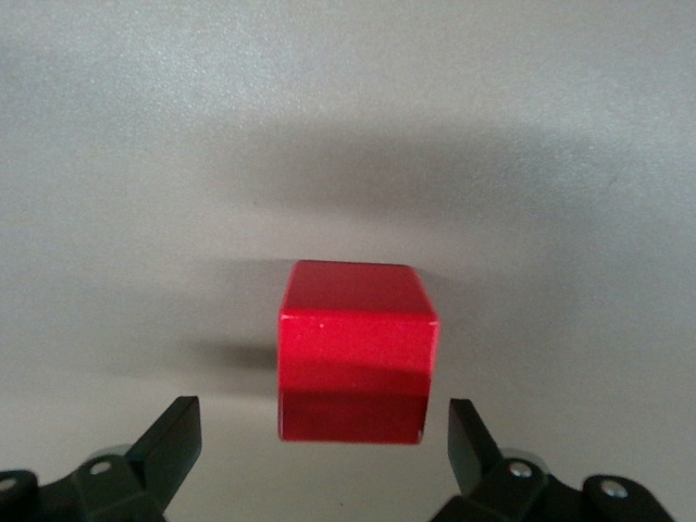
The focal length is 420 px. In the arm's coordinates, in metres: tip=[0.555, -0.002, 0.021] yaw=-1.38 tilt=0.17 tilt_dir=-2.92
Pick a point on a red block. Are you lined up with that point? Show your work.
Red block: pixel (358, 348)
Spot straight below the gripper: (328, 386)
Error right in the picture: about 0.014 m
Error up in the picture: about 0.044 m
Picture right, in the arm's axes = (cos(yaw), sin(yaw)) = (cos(-1.38), sin(-1.38)) = (0.190, -0.982)
Picture up, in the arm's axes = (-sin(yaw), cos(yaw)) = (0.982, 0.190)
Move = error right * picture right + error up * picture up = 0.014 * (0.190, -0.982) + 0.044 * (0.982, 0.190) = (0.046, -0.005) m
Goal = tip + move = (0.555, -0.002) + (0.046, -0.005) = (0.601, -0.007) m
Distance to move = sqrt(0.046^2 + (-0.005)^2) = 0.046 m
Lined up (within 0.02 m)? 0.046 >= 0.02, so no
